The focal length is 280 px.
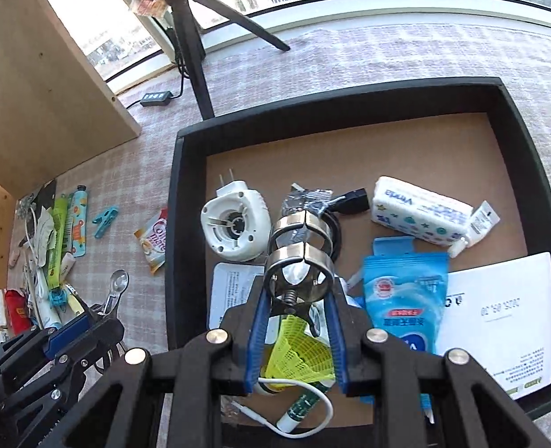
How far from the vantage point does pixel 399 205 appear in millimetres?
179

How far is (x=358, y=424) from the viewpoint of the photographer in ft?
0.623

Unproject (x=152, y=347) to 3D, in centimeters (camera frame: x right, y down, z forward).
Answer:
(-14.5, 14.5, 27.7)

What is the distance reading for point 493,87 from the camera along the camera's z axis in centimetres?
18.9

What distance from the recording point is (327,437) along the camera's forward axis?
0.183m

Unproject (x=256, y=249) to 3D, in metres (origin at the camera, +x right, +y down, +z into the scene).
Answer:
(-0.015, 0.020, 0.218)

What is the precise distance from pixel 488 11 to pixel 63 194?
2.706 ft

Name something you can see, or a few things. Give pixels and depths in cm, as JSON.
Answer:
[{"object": "white paper", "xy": [505, 307], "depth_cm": 14.7}, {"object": "blue wipes pack", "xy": [405, 294], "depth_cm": 17.7}, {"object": "tissue pack", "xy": [420, 212], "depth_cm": 17.4}, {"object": "box", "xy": [175, 200], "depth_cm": 25.0}]

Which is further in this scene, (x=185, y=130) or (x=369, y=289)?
(x=185, y=130)

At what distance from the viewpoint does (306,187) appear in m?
0.258

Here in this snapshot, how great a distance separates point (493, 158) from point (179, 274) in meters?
0.332

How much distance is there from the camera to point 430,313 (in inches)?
6.47

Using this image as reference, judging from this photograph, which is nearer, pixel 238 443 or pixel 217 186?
pixel 238 443

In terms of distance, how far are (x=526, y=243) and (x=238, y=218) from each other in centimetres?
27.7

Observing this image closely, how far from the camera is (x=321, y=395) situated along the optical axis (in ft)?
0.624

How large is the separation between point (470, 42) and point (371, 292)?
380 millimetres

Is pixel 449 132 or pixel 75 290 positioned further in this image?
pixel 75 290

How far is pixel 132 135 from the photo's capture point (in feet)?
1.192
